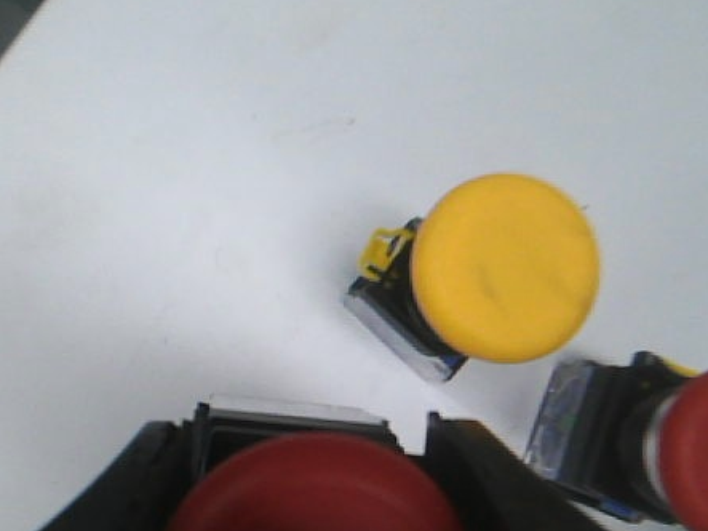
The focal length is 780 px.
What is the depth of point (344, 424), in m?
0.134
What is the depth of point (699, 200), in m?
0.241
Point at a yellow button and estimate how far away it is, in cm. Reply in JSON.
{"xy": [505, 259], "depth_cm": 15.3}
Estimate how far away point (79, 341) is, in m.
0.213
